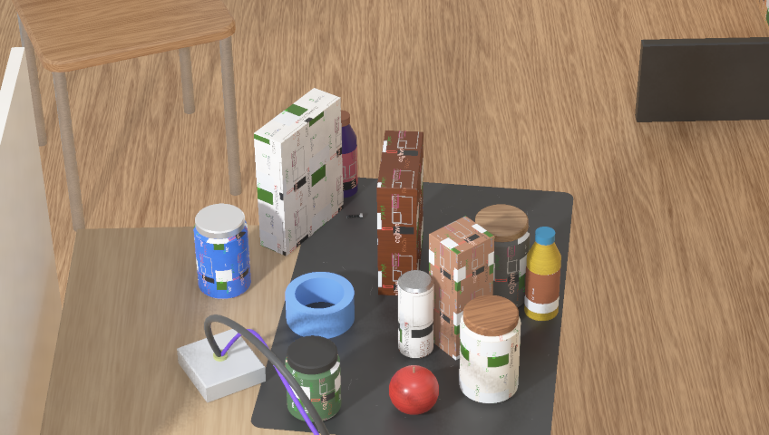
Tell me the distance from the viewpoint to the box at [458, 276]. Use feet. Approximately 8.9 ft.
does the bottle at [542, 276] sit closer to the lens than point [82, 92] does yep
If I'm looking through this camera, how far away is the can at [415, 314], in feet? The can at [415, 314] sits about 9.1 ft away.
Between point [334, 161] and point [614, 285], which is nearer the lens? I'd say point [334, 161].
